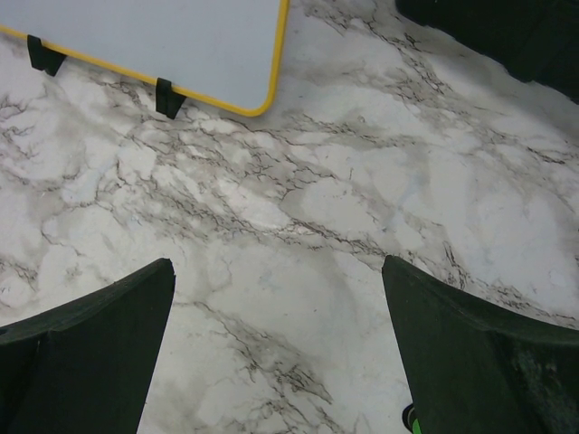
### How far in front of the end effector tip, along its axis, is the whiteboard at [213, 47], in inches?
approximately 8.2 in

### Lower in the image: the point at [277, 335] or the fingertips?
the point at [277, 335]

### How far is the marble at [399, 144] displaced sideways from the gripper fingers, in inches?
right: 4.0 in

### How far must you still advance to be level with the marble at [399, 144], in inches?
approximately 6.6 in

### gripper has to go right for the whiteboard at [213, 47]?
no

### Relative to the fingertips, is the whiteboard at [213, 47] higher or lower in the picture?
higher

